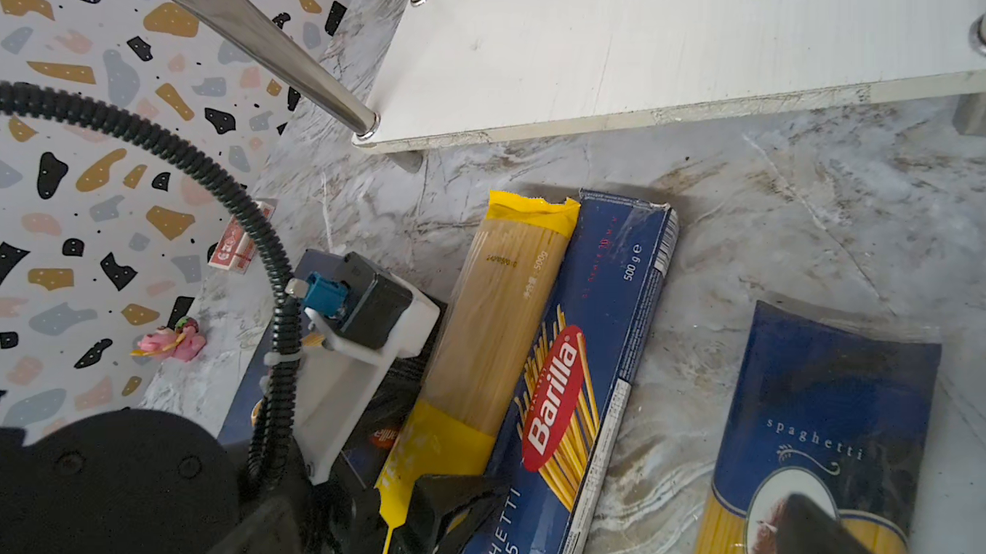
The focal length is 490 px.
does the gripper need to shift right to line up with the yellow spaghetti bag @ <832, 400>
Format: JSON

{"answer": true}

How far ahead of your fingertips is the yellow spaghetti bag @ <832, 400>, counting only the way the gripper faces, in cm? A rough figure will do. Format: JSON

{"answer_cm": 12}

